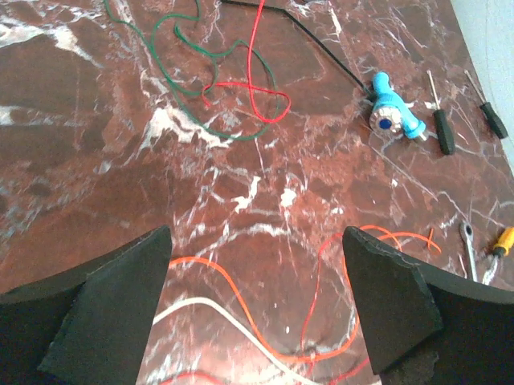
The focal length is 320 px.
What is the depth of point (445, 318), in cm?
7.0
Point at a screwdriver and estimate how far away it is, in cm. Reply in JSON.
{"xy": [445, 135], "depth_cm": 46.6}
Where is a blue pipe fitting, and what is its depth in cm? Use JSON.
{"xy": [391, 114], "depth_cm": 36.9}
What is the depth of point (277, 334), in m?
0.272
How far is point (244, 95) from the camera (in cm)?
31.2
